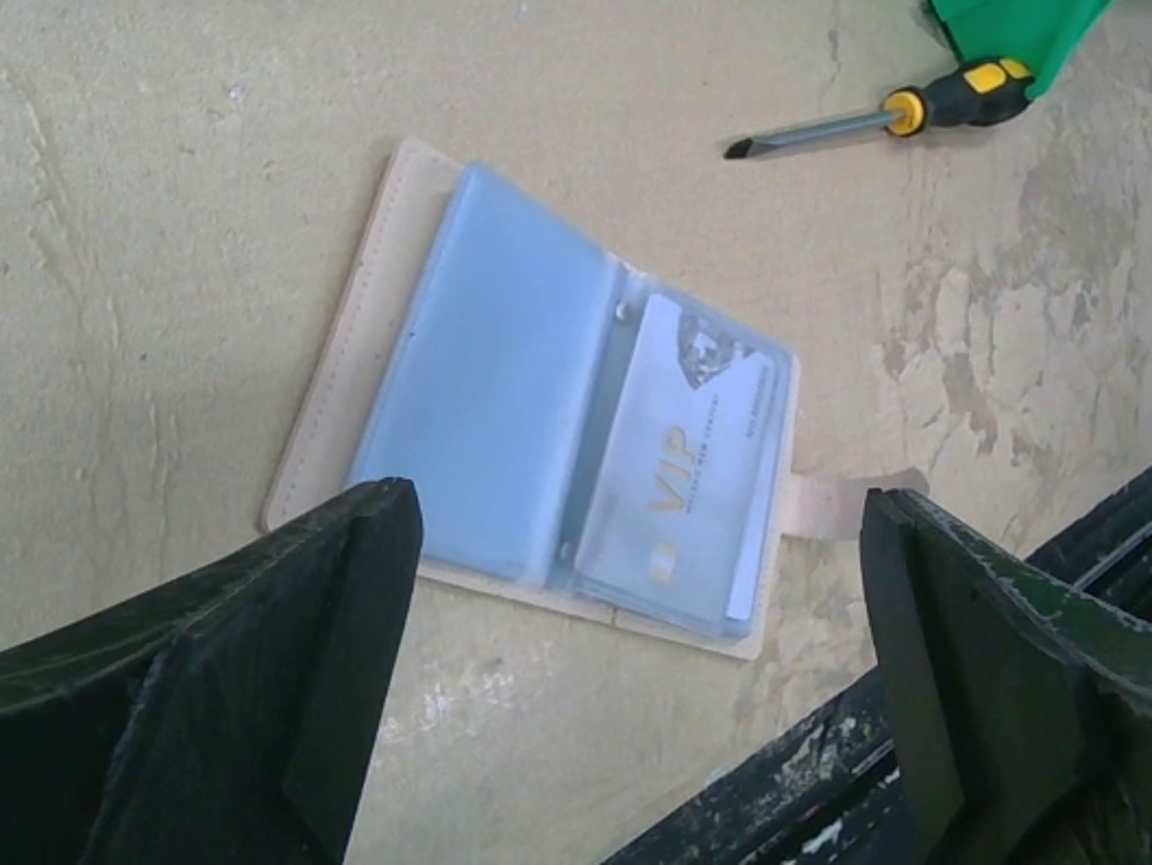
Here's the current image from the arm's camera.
- Give the true size of the white credit card at 682,493 along its longest axis. Measure in inches.
- Along its longest axis, the white credit card at 682,493 measures 3.6 in.
